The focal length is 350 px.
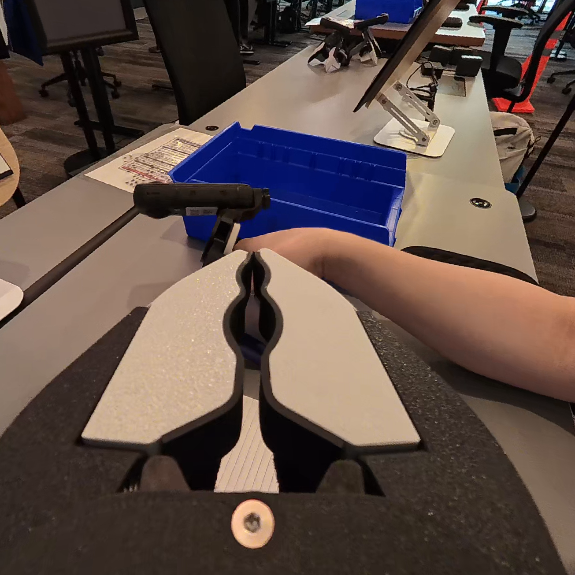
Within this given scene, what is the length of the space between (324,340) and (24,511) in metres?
0.06

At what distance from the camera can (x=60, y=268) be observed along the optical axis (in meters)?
0.44

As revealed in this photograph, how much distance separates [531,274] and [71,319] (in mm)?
597

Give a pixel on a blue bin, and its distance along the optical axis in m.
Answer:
[291,172], 0.602 m

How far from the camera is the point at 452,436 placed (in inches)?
2.75

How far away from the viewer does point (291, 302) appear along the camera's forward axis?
0.329 feet

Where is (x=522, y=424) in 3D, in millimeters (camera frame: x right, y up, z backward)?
(216, -127, -358)

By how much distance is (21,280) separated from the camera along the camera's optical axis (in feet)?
1.37

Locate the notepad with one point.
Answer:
(246, 447)

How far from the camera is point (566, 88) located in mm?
3698

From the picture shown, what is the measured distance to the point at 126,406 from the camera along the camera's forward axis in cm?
6.8

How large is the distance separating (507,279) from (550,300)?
36mm

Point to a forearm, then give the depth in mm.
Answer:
(475, 333), 328 mm

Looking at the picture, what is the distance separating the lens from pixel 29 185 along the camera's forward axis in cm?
185.1

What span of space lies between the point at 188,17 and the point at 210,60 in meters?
0.14

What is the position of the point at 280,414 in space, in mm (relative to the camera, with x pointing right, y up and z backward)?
(-2, -25, -70)

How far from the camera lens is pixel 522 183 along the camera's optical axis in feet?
6.27
